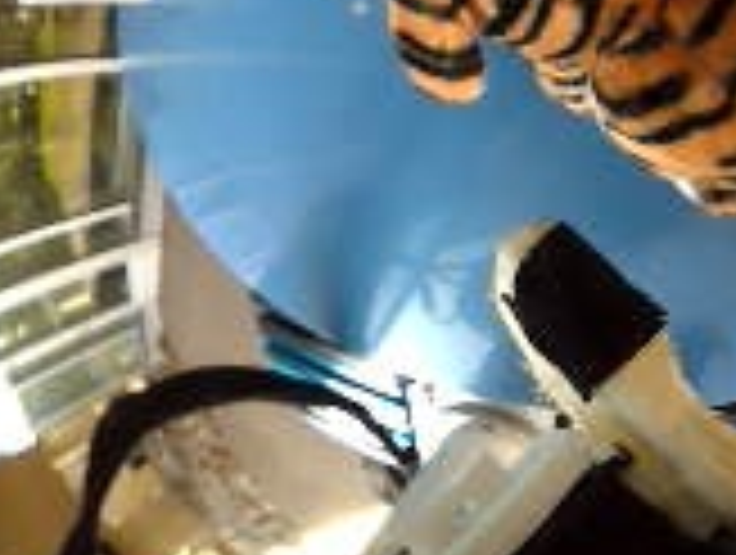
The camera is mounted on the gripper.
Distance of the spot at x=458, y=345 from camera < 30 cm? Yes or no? yes
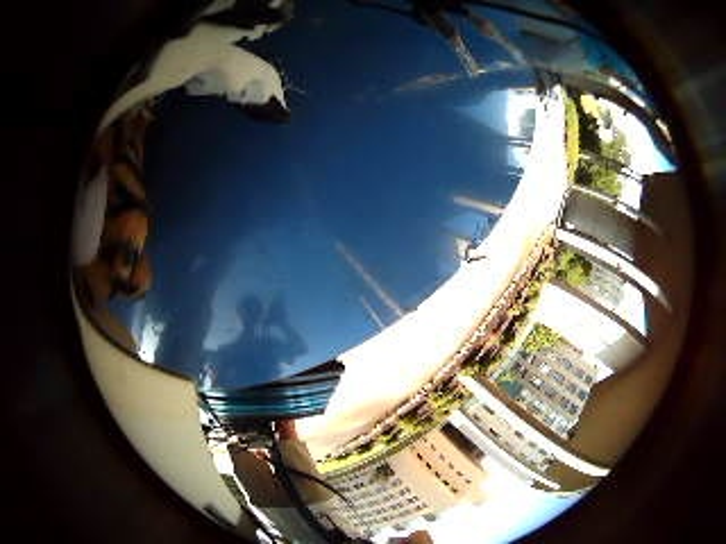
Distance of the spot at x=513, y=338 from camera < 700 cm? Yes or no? yes
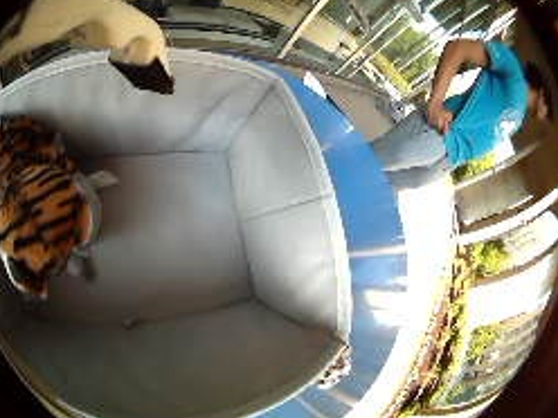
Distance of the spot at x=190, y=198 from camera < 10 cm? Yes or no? no
